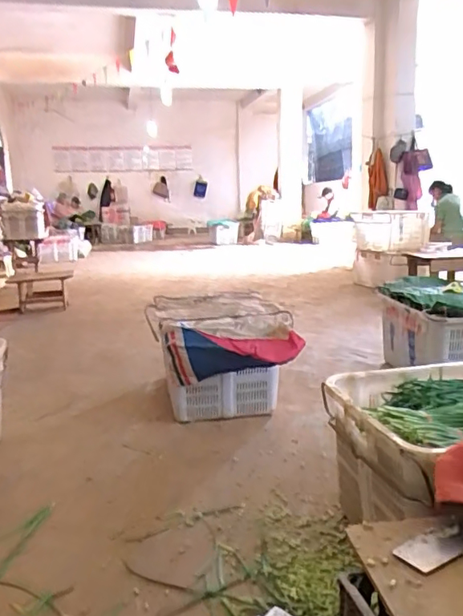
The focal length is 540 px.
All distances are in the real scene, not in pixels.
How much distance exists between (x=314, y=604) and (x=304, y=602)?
2.3 centimetres

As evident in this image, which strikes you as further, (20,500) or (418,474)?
(20,500)

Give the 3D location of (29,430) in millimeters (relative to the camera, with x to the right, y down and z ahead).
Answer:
(-788, 480, 2121)

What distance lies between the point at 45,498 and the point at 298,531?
0.744 meters

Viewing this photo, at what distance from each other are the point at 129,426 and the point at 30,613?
3.045ft

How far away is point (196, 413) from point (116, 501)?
1.850 ft

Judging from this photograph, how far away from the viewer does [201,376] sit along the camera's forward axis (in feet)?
6.592

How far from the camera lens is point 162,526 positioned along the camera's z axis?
1.421m

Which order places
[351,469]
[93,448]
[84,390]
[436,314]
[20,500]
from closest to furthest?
[351,469] < [20,500] < [93,448] < [436,314] < [84,390]

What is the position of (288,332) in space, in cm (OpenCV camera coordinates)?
(20.6, 8.8, 193.9)

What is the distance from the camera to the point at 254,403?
6.625 ft

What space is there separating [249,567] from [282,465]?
20.36 inches

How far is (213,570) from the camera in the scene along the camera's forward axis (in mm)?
1242

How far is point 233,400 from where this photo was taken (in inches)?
80.16

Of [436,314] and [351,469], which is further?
[436,314]

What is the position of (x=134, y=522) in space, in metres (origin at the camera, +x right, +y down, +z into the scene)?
(-0.257, 0.572, 1.443)

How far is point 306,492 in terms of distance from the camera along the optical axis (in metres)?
1.569

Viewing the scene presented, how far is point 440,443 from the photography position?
1013mm

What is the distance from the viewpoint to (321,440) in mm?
1872

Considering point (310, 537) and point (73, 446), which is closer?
point (310, 537)

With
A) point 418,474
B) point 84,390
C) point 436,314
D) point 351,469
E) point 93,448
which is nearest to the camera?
point 418,474

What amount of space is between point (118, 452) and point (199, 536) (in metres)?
0.565

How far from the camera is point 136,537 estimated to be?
137.2 centimetres
